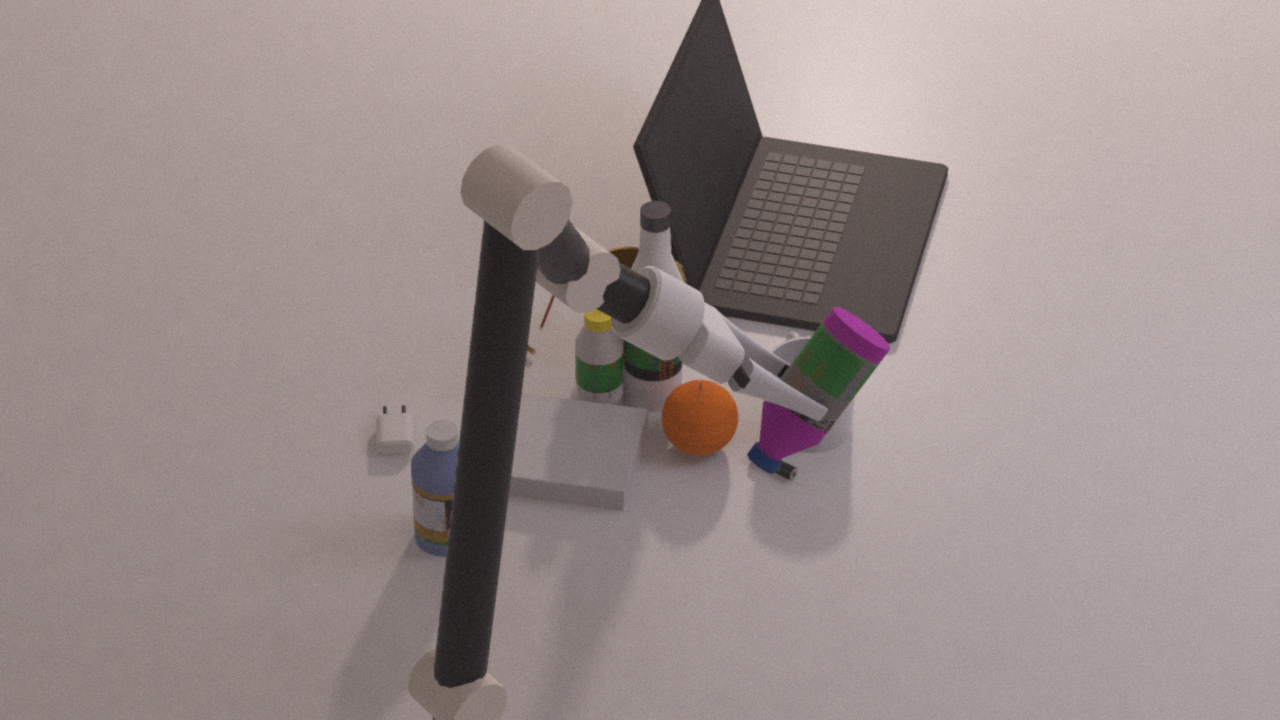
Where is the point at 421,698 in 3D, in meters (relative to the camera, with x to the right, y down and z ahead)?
(-0.184, 0.285, 2.397)

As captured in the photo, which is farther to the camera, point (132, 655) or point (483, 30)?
point (483, 30)

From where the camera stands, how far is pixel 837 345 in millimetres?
2487

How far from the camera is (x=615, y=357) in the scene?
2840mm

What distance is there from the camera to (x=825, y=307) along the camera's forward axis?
118.48 inches

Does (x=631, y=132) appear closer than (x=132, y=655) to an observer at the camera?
No

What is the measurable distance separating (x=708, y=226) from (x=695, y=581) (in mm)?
517

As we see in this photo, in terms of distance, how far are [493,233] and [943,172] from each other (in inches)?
45.80

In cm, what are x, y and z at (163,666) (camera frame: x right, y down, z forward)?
(-43.5, 28.0, 259.9)

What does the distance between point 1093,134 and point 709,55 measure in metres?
0.48

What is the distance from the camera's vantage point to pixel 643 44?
343.2cm

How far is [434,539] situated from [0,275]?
66.0 cm

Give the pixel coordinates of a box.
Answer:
(577, 451)

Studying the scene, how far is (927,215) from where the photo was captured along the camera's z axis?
3.14 metres

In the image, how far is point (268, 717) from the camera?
255.0 centimetres

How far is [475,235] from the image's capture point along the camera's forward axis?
3.12 meters

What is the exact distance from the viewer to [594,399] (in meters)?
2.87

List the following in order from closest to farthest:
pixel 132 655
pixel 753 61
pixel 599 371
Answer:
pixel 132 655
pixel 599 371
pixel 753 61
